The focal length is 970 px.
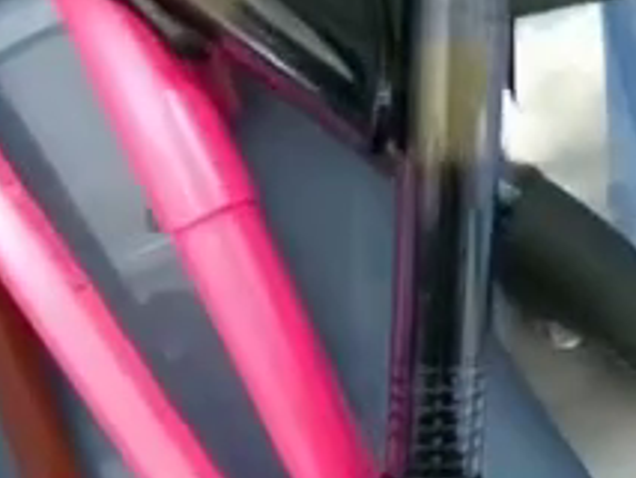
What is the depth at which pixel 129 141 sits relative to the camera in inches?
4.16

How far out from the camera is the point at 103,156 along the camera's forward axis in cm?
11.2

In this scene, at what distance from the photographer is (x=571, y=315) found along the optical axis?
105 millimetres

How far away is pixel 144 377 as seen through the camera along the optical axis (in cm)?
10.7

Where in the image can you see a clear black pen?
(446,159)

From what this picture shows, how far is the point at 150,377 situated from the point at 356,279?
26mm

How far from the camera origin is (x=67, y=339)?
4.09 inches

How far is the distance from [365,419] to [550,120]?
40 mm

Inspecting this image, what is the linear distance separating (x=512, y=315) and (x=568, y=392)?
11 mm

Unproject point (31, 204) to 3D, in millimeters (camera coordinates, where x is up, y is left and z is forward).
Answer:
(3, 31, 106)

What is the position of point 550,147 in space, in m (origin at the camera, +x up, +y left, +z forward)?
(0.010, -0.026, 0.108)

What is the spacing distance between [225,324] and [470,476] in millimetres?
31

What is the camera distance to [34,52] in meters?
0.111

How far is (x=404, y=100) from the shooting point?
98mm

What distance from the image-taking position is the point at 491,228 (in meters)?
0.096
